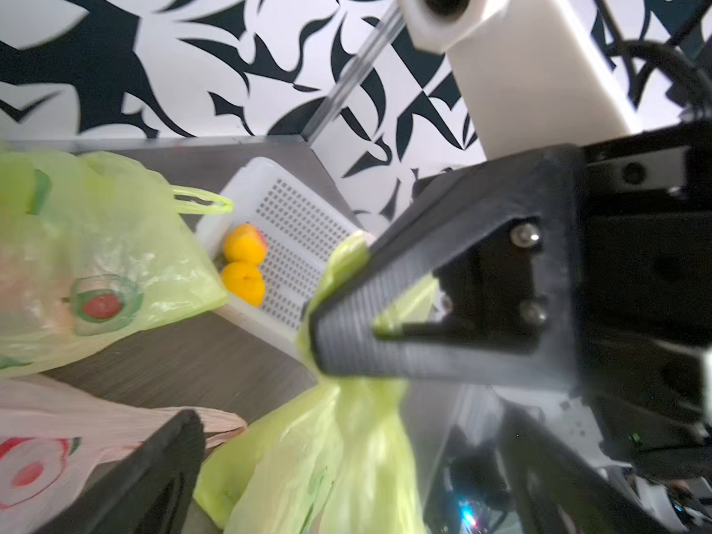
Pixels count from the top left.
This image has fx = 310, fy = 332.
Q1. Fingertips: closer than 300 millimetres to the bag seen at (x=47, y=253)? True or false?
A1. true

